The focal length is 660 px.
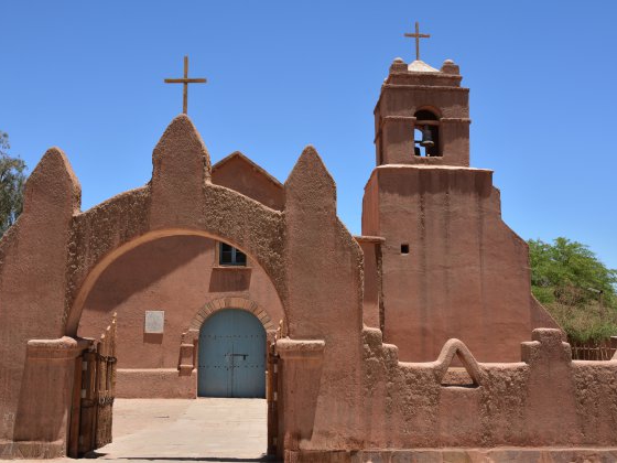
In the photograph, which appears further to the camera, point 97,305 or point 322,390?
point 97,305

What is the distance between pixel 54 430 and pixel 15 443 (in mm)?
462

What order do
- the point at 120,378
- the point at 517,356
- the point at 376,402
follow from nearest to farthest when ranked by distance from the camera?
the point at 376,402 → the point at 517,356 → the point at 120,378

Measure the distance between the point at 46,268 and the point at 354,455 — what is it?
14.7 feet

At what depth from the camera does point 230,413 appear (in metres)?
14.4

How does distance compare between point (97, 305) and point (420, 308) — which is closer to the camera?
point (420, 308)

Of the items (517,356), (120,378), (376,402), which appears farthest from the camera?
(120,378)

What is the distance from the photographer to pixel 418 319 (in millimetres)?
14521

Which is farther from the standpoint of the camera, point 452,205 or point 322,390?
point 452,205

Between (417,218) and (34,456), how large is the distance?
31.1 ft

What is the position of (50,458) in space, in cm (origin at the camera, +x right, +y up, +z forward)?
(-312, -274, 808)

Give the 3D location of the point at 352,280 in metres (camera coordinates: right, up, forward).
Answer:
(0.55, -0.61, 8.29)

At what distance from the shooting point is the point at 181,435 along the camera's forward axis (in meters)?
11.1

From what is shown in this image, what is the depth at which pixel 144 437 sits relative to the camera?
11007 mm

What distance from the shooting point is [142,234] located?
842cm

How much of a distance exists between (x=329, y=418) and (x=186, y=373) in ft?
33.1

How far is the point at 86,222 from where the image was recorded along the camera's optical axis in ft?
27.9

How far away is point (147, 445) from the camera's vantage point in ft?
32.7

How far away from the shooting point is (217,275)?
59.1 feet

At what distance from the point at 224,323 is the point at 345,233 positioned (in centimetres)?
1034

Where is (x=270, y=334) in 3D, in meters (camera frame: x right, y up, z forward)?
(-1.00, -2.72, 17.48)

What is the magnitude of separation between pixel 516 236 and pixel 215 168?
8.69 meters

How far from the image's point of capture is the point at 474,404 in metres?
8.01
